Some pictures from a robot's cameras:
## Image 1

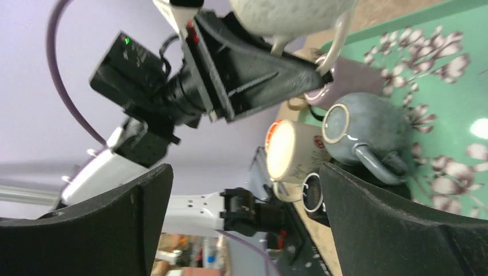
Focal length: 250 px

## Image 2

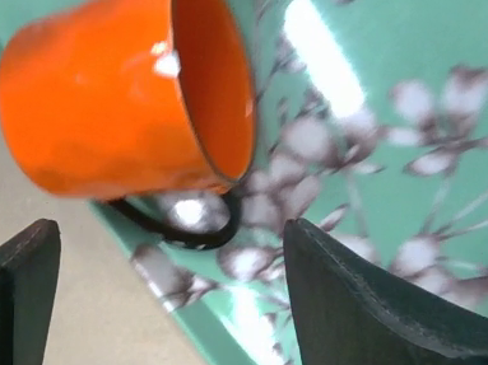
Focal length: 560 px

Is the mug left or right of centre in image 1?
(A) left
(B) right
B
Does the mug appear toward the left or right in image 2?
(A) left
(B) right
A
